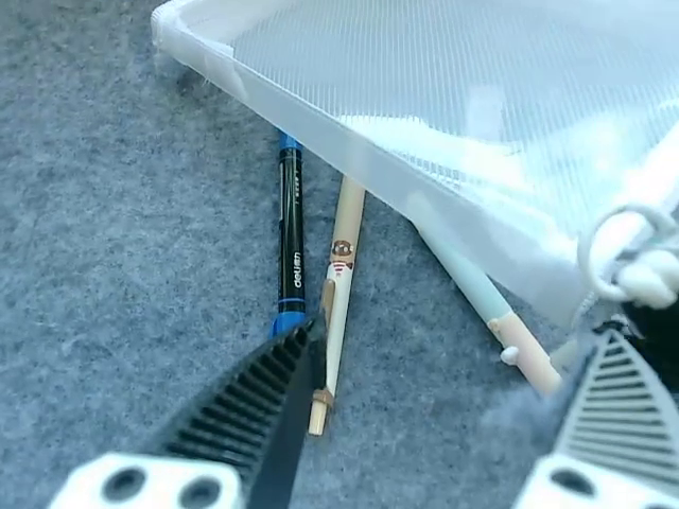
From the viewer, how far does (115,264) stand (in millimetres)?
210

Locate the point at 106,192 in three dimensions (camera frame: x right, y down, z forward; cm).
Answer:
(-10.7, -2.9, 22.1)

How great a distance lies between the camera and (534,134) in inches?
7.85

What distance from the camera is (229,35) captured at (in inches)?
9.48

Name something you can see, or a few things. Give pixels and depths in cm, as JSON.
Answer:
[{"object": "pouch", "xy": [477, 107], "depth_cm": 21.0}, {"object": "beige pen", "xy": [340, 266], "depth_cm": 19.9}, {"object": "blue pen", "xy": [289, 250], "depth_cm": 20.3}]

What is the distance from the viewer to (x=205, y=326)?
20.1cm

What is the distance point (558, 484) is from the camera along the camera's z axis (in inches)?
2.77

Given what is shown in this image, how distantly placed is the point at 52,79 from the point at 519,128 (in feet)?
0.740

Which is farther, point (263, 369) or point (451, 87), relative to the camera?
point (451, 87)

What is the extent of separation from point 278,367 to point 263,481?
0.095 feet

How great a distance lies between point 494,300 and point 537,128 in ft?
0.243

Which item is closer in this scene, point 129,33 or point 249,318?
point 249,318

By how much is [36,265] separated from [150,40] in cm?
12.6

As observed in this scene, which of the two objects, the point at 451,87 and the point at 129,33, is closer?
the point at 451,87

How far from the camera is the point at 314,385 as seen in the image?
0.125 m

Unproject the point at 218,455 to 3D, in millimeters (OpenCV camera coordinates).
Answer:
(-21, 35, 83)

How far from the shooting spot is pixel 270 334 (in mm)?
199

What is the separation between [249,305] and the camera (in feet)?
0.667
